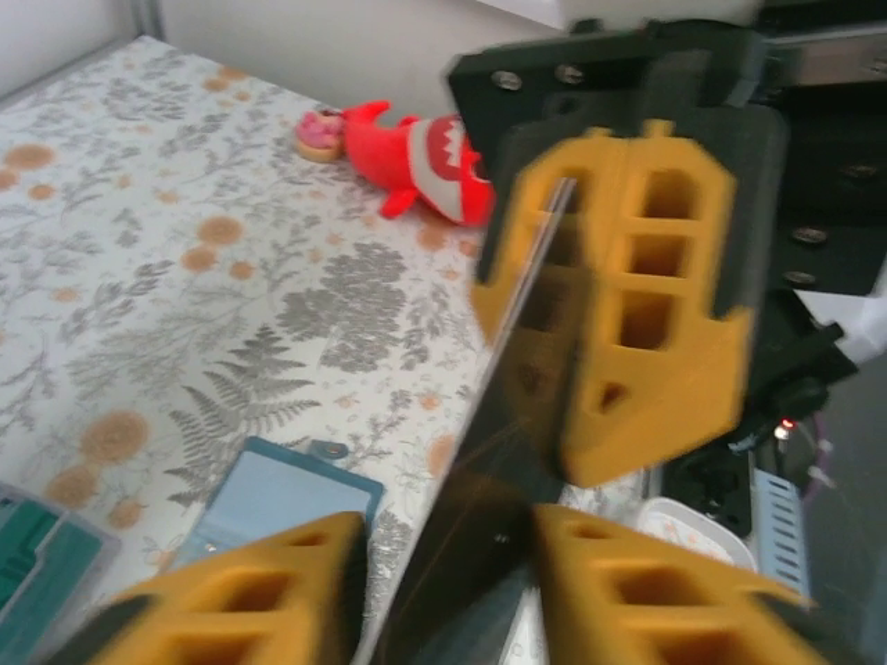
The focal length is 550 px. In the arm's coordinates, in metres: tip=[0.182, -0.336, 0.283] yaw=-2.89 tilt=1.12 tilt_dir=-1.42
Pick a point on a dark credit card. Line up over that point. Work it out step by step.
Dark credit card: at (473, 541)
Spot straight below the gripper: (448, 535)
Gap right in the image: about 0.000 m
Gap up in the image: about -0.006 m
Image right, in the arm's axes = (cos(yaw), sin(yaw)) = (cos(-2.89), sin(-2.89)) = (-0.969, -0.249)
Image up, in the arm's axes = (-sin(yaw), cos(yaw)) = (0.249, -0.969)
Move = gap right * image right + gap up * image up = 0.000 * (-0.969, -0.249) + (-0.006) * (0.249, -0.969) = (-0.001, 0.006) m
Goal = tip + move = (0.182, -0.336) + (-0.001, 0.006) = (0.181, -0.330) m
Distance to move = sqrt((-0.001)^2 + 0.006^2) = 0.006 m
Lined up before moving (within 0.02 m)? 0.006 < 0.02, so yes
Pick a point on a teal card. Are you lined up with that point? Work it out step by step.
Teal card: at (35, 568)
Spot straight below the gripper: (448, 535)
Gap right in the image: about -0.179 m
Gap up in the image: about 0.051 m (as if seen from straight overhead; perspective puts the point's pixel below the landing spot)
Image right, in the arm's axes = (cos(yaw), sin(yaw)) = (cos(-2.89), sin(-2.89)) = (-0.969, -0.249)
Image up, in the arm's axes = (-sin(yaw), cos(yaw)) = (0.249, -0.969)
Move = gap right * image right + gap up * image up = -0.179 * (-0.969, -0.249) + 0.051 * (0.249, -0.969) = (0.186, -0.005) m
Goal = tip + move = (0.182, -0.336) + (0.186, -0.005) = (0.368, -0.341) m
Distance to move = sqrt(0.186^2 + (-0.005)^2) = 0.186 m
Lined up (within 0.02 m)? 0.186 >= 0.02, so no
